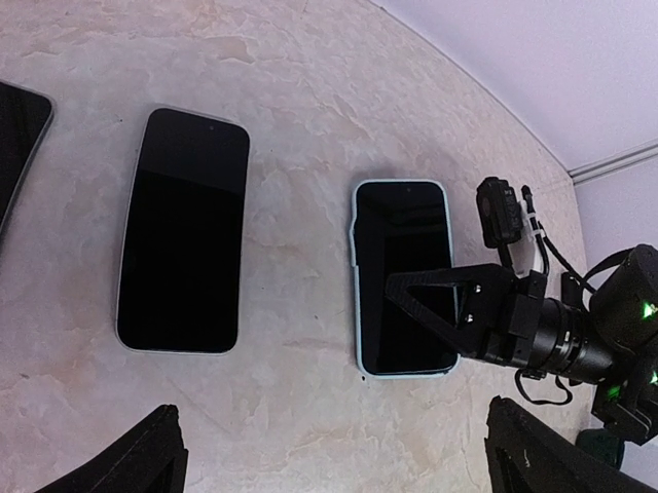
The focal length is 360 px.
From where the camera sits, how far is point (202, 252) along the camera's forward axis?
0.653ft

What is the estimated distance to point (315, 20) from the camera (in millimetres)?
316

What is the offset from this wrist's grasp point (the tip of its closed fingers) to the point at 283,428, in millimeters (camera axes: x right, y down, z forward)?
(-31, 65, 116)

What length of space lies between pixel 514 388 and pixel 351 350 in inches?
10.10

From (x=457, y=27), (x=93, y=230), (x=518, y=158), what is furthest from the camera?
(x=518, y=158)

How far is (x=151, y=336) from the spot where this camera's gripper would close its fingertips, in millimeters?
124

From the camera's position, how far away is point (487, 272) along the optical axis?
23.6cm

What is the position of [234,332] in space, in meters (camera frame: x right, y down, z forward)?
(-0.055, 0.049, 0.200)

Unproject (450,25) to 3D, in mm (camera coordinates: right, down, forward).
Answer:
(177, -325, 444)

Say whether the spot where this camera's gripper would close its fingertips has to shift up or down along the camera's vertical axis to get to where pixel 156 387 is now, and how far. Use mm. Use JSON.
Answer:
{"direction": "down", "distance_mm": 27}

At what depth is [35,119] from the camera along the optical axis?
152 millimetres

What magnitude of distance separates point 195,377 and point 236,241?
0.084 metres

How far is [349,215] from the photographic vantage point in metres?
0.281

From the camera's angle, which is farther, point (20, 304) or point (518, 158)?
point (518, 158)

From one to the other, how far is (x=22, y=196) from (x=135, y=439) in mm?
165

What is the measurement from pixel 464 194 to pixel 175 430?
0.374m

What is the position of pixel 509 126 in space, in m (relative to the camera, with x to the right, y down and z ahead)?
(0.298, -0.200, 0.532)

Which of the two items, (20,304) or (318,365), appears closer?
(20,304)

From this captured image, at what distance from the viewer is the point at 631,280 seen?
0.190 m

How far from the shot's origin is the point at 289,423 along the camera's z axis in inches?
8.40

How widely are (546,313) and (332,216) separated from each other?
17.5 centimetres

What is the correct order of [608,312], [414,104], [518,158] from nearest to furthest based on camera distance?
[608,312] → [414,104] → [518,158]

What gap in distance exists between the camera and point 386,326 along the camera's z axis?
0.255m

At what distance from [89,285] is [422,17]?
0.515m

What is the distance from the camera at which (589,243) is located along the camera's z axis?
72.0 cm

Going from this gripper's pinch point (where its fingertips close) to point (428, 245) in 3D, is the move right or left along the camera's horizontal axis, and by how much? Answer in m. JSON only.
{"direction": "right", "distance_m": 0.073}

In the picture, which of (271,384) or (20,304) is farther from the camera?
(271,384)
